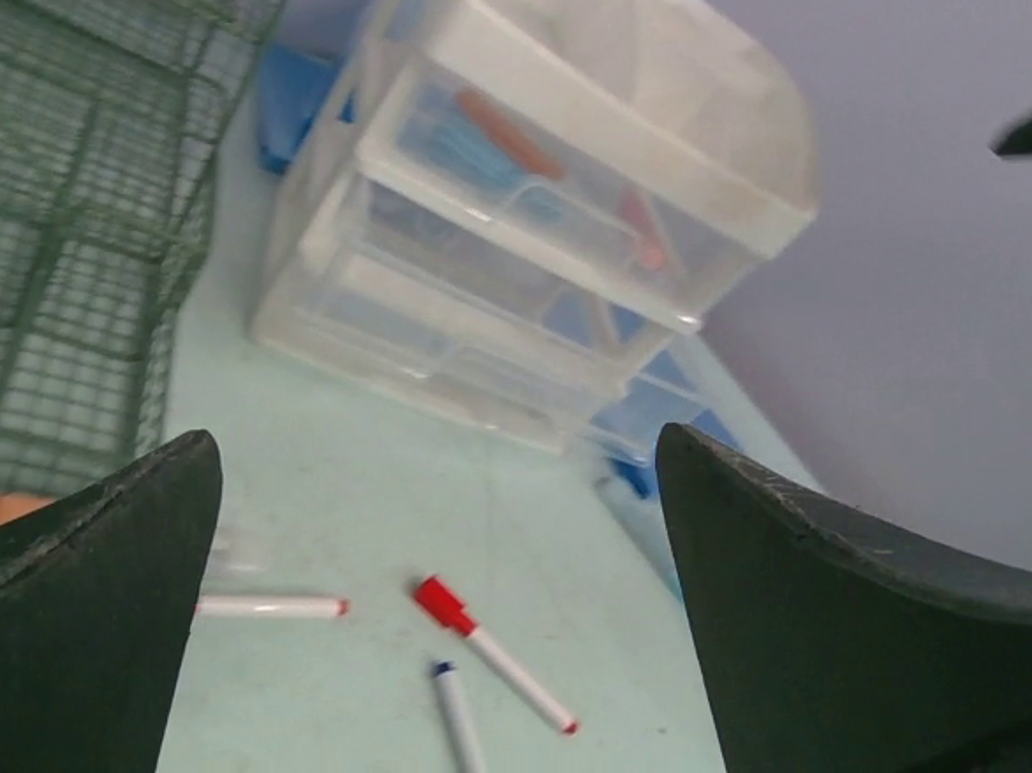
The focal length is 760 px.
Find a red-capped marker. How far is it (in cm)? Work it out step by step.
Position in the image: (437, 597)
Endpoints: (420, 582), (571, 733)
Size in pixels = sqrt((571 - 420)^2 + (733 - 582)^2) = 214 px
Physical size ≈ 10.6 cm
Distance from the camera = focal length * physical size / size in pixels = 760 * 10.6 / 214 = 37.6 cm
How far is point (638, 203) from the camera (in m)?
0.398
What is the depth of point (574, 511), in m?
0.504
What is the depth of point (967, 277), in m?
0.692
